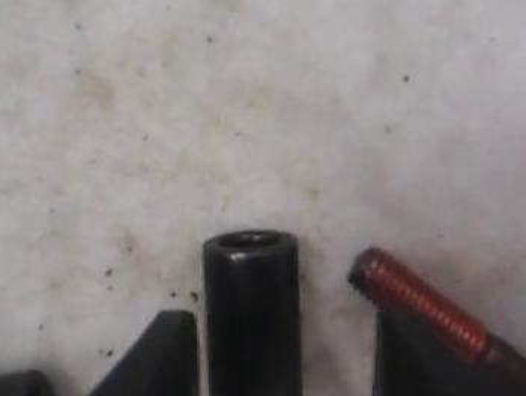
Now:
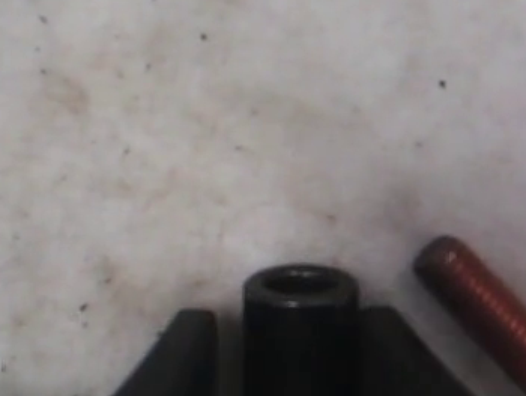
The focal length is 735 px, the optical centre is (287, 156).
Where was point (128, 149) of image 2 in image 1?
[146, 135]
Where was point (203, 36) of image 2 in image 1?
[209, 39]
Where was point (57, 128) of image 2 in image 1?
[88, 118]
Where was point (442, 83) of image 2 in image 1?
[406, 78]
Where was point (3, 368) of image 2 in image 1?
[41, 326]
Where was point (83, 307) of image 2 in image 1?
[108, 273]
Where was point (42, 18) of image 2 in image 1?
[77, 25]
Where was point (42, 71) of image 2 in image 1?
[76, 70]
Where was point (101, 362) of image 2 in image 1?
[124, 317]
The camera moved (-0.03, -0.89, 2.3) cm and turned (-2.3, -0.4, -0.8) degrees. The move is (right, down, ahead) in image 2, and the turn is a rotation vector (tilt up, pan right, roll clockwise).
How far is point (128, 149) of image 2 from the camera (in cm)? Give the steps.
In image 1: (146, 135)
Lens distortion: small
Corrected for the turn = (146, 135) rotated by (2.3, 0.4, 0.8) degrees = (152, 104)
Parallax in y = 104 − 149 = -45 px
Pixels from centre = 104 − 156 = -52 px
Depth = (focal length × move down − pixels from centre × move ahead) / parallax = (735 × (-0.89) − (-52) × 2.3) / (-45) = (-654.15 − (-119.6)) / (-45) = -534.55 / (-45) = 11.9 cm
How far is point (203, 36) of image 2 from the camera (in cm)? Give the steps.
In image 1: (209, 39)
Lens distortion: small
Corrected for the turn = (209, 39) rotated by (2.3, 0.4, 0.8) degrees = (215, 8)
Parallax in y = 8 − 36 = -28 px
Pixels from centre = 8 − 156 = -148 px
Depth = (focal length × move down − pixels from centre × move ahead) / parallax = (735 × (-0.89) − (-148) × 2.3) / (-28) = (-654.15 − (-340.4)) / (-28) = -313.75 / (-28) = 11.2 cm
